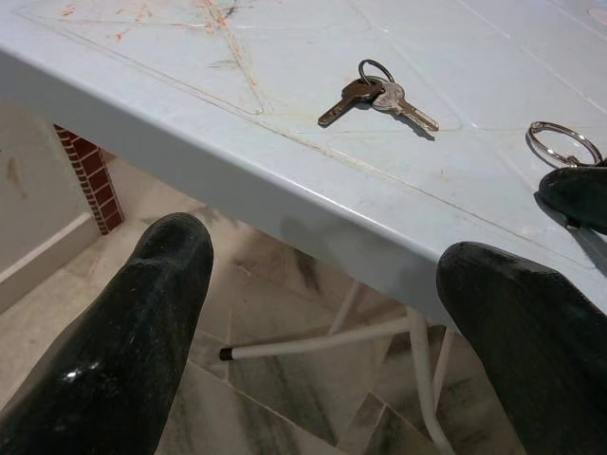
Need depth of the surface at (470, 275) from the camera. about 9.0cm
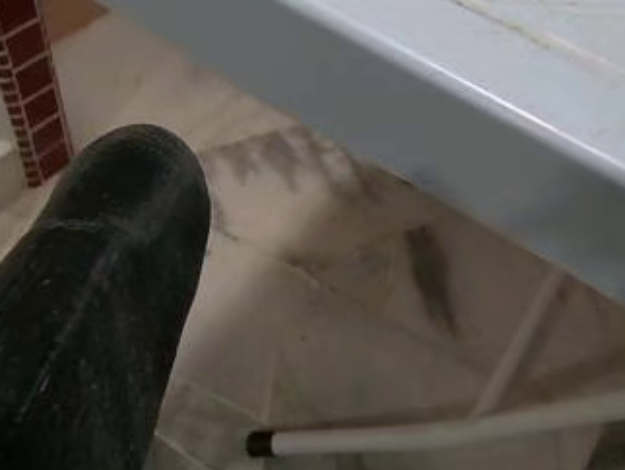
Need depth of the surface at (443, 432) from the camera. about 77.1cm
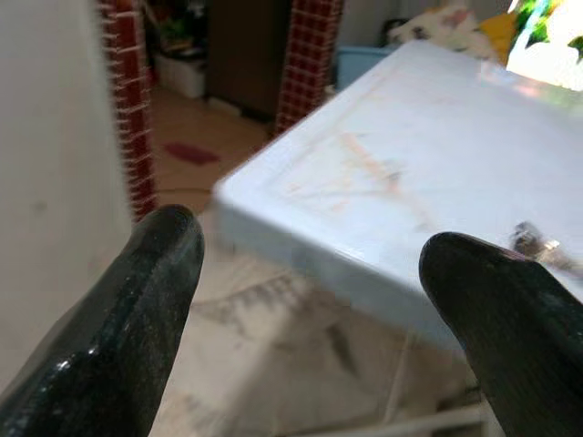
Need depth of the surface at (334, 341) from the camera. about 98.6cm
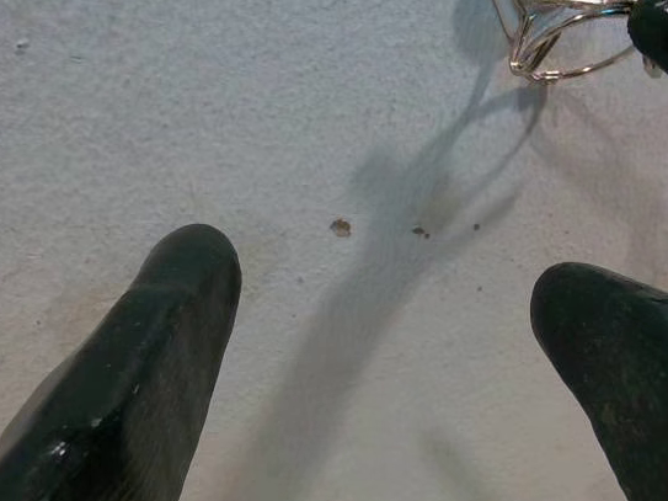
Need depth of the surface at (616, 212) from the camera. about 23.3cm
